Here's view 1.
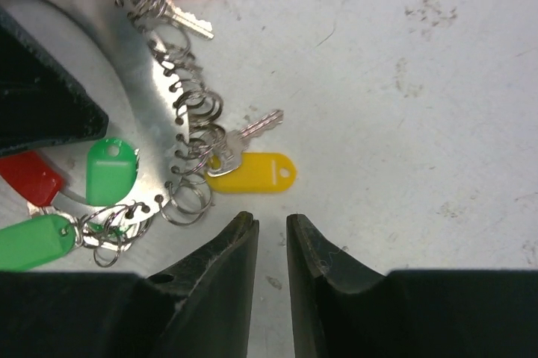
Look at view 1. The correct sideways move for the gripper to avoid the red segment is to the right.
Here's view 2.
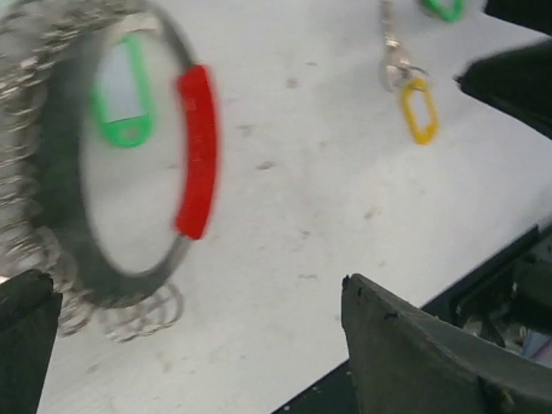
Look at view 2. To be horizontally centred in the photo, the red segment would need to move right.
